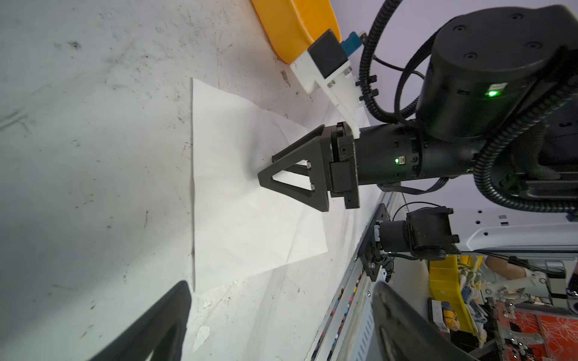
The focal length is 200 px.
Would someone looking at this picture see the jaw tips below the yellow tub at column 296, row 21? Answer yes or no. yes
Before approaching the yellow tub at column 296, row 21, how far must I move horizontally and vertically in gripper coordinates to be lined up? 2.1 centimetres right / 14.3 centimetres up
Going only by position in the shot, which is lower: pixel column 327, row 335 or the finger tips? pixel column 327, row 335
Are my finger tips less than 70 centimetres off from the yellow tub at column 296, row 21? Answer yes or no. yes
